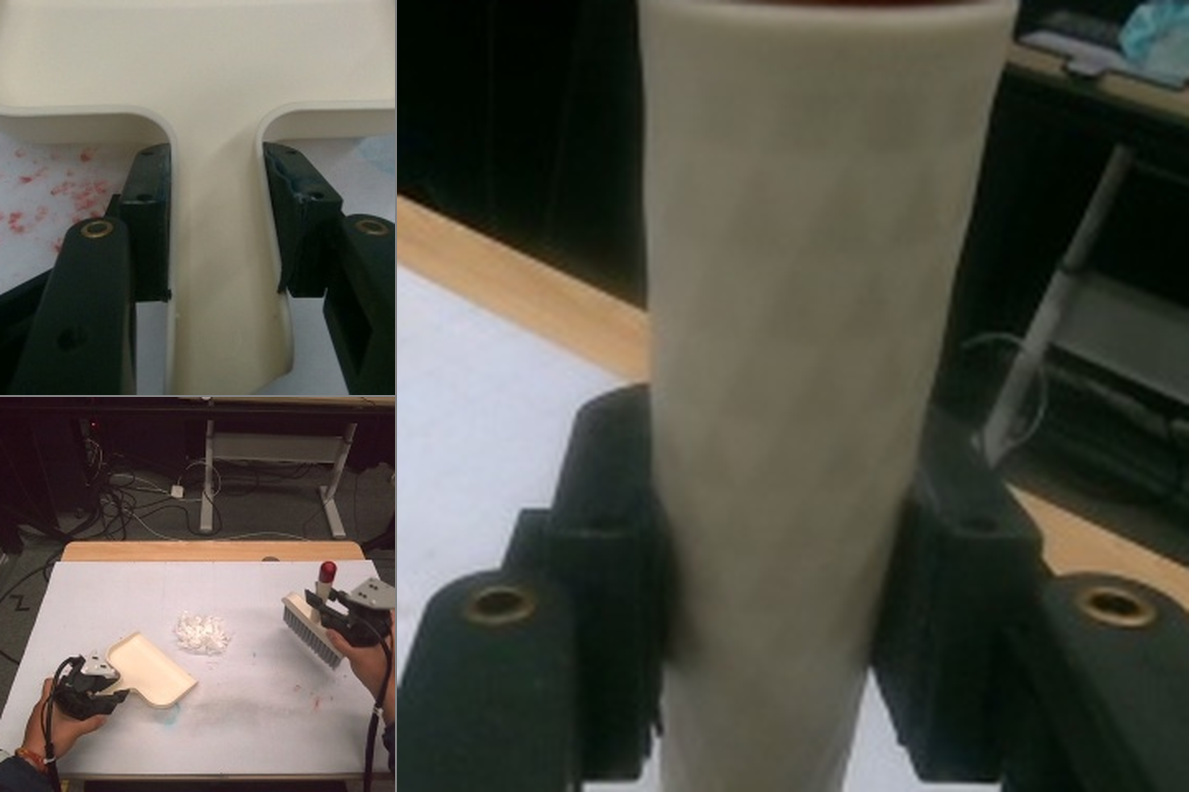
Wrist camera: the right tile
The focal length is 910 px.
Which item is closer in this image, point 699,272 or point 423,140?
point 699,272

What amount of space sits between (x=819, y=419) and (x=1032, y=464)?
1.74 meters

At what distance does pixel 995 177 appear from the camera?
66.04 inches

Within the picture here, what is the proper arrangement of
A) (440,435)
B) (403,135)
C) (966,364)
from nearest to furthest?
(440,435) < (403,135) < (966,364)

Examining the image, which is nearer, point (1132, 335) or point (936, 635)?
point (936, 635)

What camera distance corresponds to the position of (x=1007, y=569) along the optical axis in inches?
3.06

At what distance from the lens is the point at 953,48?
0.06 metres

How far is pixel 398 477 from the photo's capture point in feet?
1.15

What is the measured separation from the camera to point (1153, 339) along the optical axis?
1.61 meters

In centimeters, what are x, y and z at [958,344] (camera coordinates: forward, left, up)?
(182.7, -31.4, 10.0)

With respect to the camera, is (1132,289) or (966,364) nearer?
(1132,289)

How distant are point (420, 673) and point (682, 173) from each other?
0.132ft

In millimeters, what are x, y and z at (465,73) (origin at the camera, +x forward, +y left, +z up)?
(1411, 522, 515)

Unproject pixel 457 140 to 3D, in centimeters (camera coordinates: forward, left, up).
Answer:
(147.7, 56.2, 42.9)

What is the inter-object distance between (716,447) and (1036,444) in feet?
5.90

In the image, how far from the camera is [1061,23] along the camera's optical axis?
131.0cm

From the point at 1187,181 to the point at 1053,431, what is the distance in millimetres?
567

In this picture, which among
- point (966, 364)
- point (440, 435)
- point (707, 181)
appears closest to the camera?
point (707, 181)

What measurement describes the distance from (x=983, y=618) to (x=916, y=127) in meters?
0.04

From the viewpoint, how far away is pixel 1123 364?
1648 mm

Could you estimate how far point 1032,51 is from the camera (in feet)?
3.64

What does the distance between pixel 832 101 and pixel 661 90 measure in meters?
0.01

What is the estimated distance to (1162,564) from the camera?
0.46 meters
